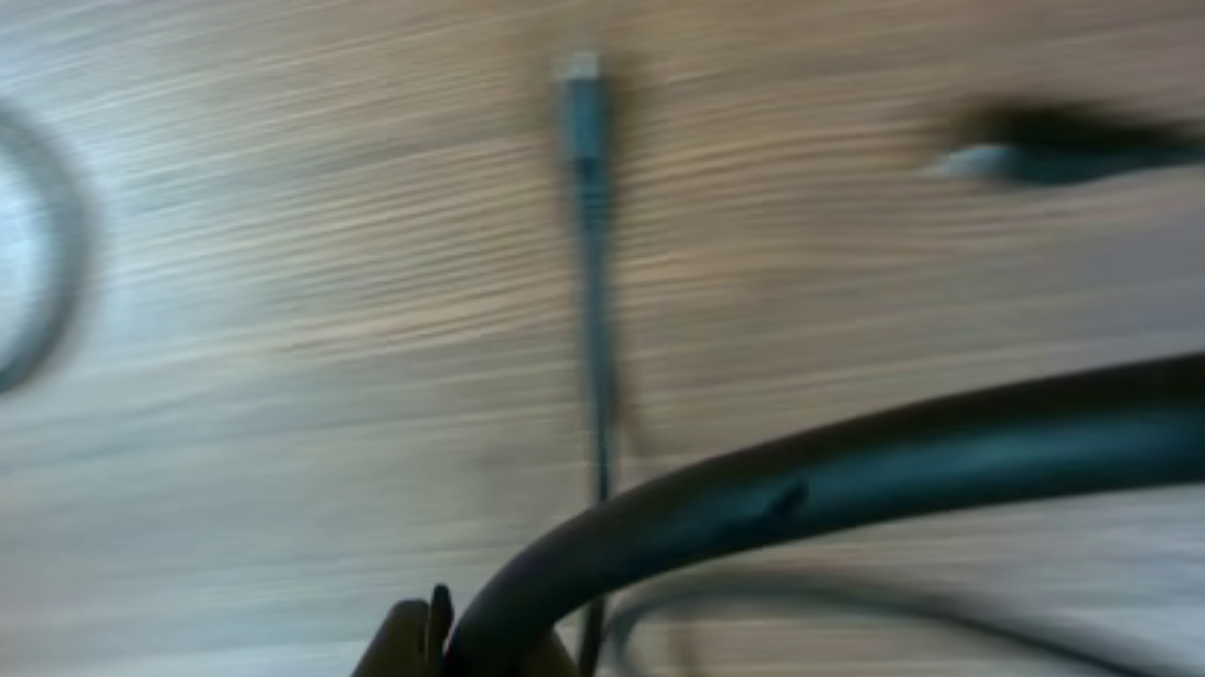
Prompt: Give your best guess for how wide the small plug at column 1039, row 142 is.
Response: 1.9 cm

Prompt: Let me know the length of the small plug at column 1039, row 142.
Response: 5.2 cm

